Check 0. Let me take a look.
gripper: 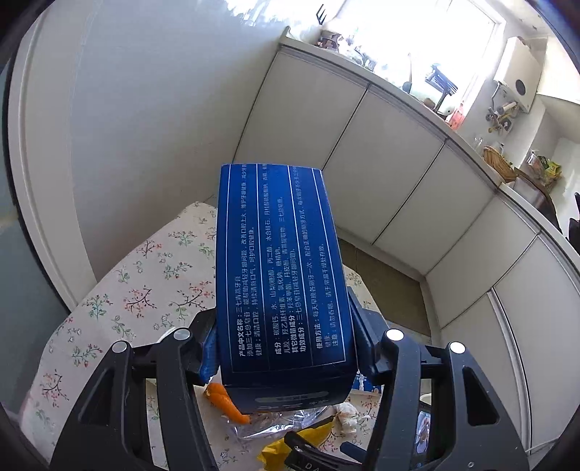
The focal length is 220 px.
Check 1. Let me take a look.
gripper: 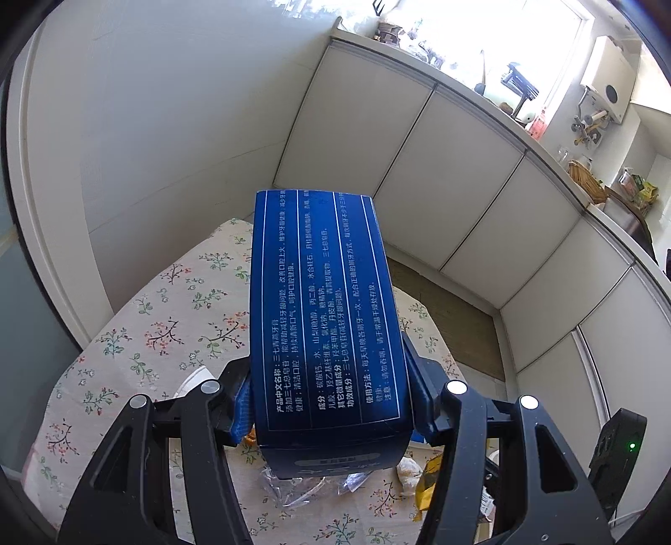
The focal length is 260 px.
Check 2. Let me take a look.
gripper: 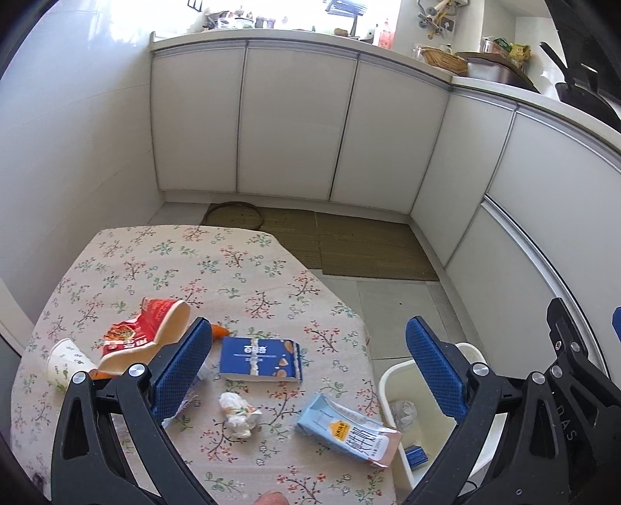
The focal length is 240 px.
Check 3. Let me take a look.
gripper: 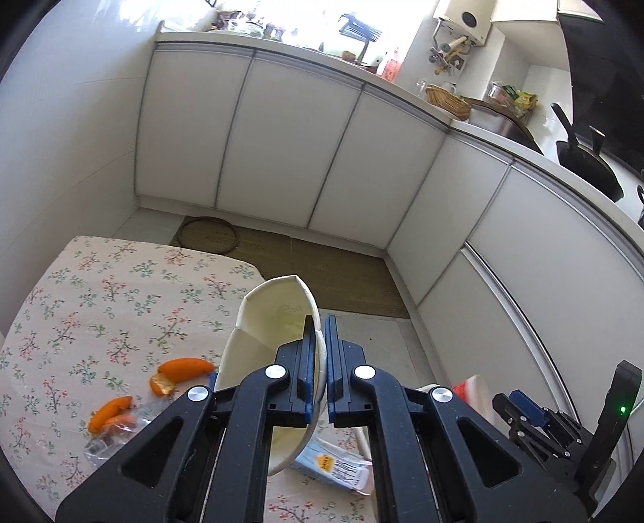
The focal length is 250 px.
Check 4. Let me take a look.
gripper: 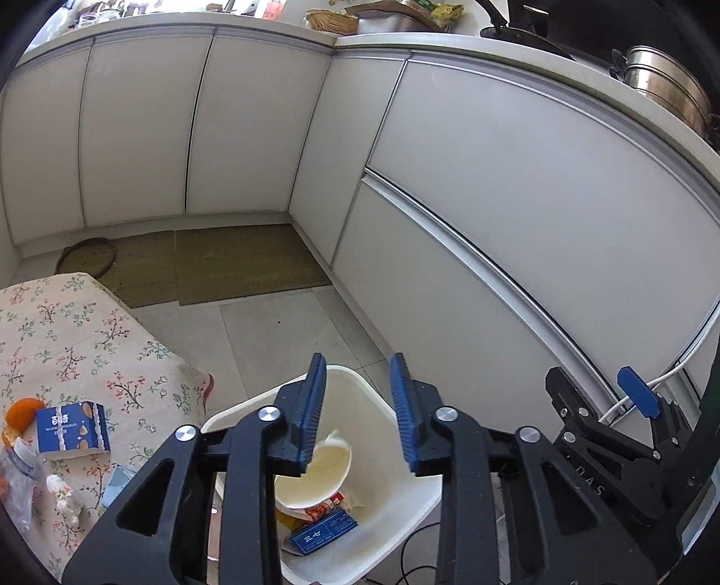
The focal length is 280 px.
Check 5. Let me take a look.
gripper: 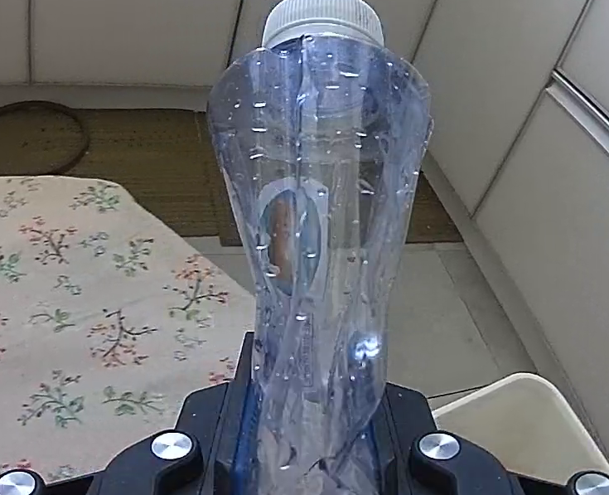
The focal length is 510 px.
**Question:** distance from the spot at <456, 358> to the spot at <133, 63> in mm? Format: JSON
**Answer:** {"answer_mm": 797}

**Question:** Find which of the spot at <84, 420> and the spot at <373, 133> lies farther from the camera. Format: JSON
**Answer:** {"answer": "spot at <84, 420>"}

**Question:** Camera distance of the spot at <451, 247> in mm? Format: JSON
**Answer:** {"answer_mm": 979}

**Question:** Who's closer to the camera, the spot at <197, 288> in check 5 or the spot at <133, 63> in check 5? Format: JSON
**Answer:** {"answer": "spot at <197, 288> in check 5"}

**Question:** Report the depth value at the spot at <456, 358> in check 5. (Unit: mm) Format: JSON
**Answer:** {"answer_mm": 789}

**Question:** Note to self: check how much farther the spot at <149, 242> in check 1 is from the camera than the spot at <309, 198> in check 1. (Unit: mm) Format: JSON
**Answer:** {"answer_mm": 325}

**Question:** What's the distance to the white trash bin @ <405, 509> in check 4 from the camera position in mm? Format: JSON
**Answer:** {"answer_mm": 279}

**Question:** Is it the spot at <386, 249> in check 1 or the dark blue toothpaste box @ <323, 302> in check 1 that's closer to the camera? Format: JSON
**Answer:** {"answer": "dark blue toothpaste box @ <323, 302> in check 1"}

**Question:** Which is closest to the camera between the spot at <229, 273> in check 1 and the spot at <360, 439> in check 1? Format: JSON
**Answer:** {"answer": "spot at <360, 439> in check 1"}

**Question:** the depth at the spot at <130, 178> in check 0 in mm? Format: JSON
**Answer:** {"answer_mm": 405}

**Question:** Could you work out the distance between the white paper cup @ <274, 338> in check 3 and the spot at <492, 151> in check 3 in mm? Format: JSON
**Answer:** {"answer_mm": 856}

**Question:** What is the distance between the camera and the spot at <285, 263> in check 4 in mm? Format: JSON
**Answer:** {"answer_mm": 916}

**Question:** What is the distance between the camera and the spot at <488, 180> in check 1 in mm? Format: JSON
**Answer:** {"answer_mm": 778}

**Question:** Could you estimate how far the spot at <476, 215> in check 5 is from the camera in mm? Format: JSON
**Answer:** {"answer_mm": 897}

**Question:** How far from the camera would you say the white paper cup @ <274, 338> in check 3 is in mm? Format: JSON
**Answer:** {"answer_mm": 136}

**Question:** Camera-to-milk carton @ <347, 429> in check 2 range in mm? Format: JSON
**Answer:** {"answer_mm": 214}

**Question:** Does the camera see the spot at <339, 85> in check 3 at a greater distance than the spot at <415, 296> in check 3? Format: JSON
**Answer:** {"answer": false}

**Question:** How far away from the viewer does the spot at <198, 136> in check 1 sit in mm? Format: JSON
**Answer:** {"answer_mm": 432}

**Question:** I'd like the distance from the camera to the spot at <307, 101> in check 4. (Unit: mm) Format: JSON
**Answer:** {"answer_mm": 751}

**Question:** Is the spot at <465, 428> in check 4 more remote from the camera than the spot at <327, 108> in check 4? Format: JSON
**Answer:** {"answer": false}

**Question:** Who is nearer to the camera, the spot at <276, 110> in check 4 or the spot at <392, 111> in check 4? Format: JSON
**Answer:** {"answer": "spot at <392, 111> in check 4"}

